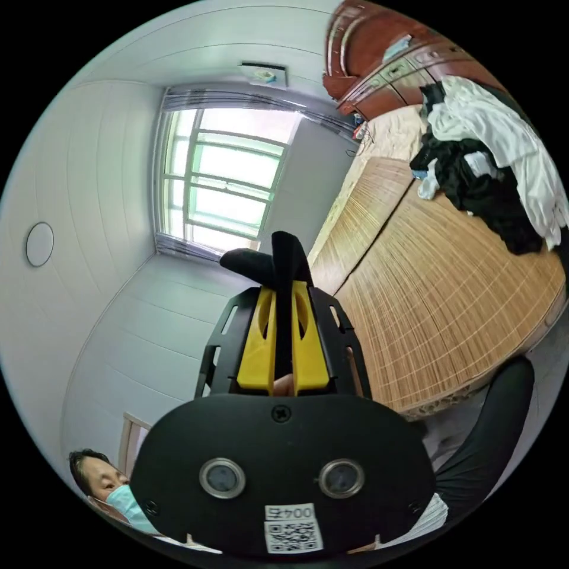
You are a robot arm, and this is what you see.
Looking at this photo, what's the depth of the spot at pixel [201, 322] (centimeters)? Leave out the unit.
229.3
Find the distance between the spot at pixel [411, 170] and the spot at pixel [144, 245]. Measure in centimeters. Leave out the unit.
380.1
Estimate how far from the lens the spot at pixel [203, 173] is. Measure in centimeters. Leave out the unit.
198.2
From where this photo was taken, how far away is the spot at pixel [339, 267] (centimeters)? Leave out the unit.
105.6
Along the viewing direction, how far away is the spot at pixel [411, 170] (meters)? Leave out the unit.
0.497
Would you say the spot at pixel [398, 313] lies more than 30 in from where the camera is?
No
